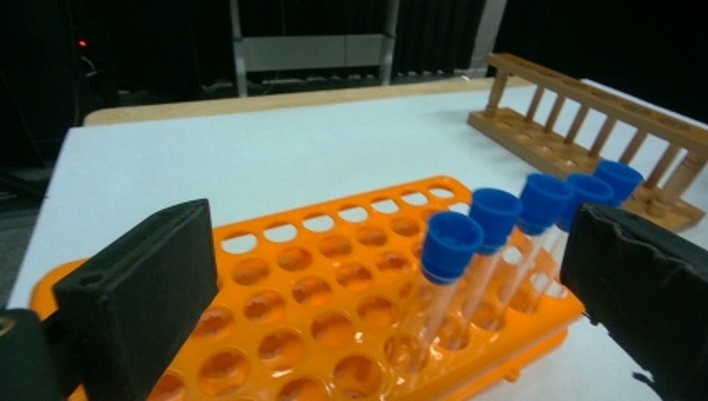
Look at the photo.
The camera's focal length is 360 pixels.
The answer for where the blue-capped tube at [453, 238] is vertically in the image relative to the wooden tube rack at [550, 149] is down.
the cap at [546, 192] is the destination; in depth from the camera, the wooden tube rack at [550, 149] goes closer
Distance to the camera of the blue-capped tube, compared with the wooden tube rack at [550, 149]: closer.
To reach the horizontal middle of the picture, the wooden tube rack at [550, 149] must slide left.
